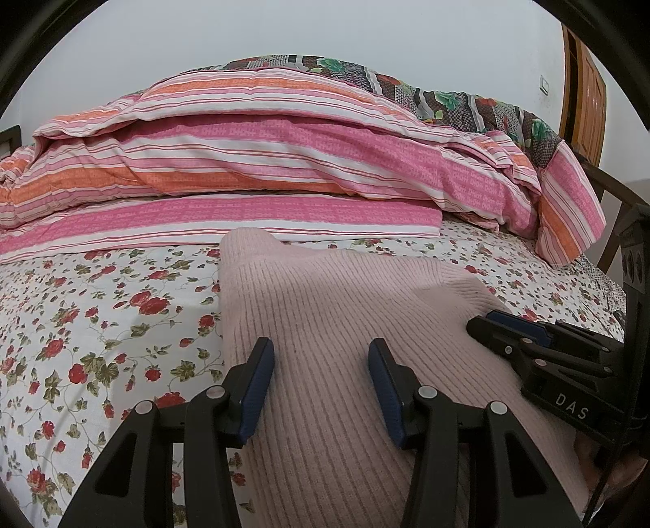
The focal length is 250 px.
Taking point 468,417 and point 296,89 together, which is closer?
point 468,417

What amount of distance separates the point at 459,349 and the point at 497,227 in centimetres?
46.0

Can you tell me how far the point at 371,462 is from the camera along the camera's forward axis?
0.075 metres

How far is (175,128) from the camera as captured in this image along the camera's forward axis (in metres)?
0.246

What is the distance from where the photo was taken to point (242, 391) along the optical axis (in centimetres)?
7.6

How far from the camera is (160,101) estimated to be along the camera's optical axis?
0.713 ft

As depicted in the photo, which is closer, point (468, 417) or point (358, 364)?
point (468, 417)

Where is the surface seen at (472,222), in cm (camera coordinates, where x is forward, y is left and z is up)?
(43.6, -31.2, 12.4)

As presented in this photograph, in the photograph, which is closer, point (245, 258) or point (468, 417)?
point (468, 417)

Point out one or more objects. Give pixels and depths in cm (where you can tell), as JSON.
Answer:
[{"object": "pale pink ribbed knit sweater", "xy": [332, 309], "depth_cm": 14.9}, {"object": "wooden door", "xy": [580, 94]}, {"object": "dark patterned quilt", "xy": [434, 107], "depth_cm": 42.3}, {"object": "floral bedsheet", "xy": [102, 325]}]

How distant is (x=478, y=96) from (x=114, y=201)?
0.818m

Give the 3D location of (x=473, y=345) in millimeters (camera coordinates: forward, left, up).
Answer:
(134, -96, -40)

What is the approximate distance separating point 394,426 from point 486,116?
66.2 cm

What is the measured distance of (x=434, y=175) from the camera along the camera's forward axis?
0.341 meters

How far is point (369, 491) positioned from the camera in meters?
0.065

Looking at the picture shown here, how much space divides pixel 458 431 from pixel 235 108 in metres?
0.361

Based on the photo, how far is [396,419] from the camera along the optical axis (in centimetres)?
7.0

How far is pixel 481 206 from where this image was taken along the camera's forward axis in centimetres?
38.1
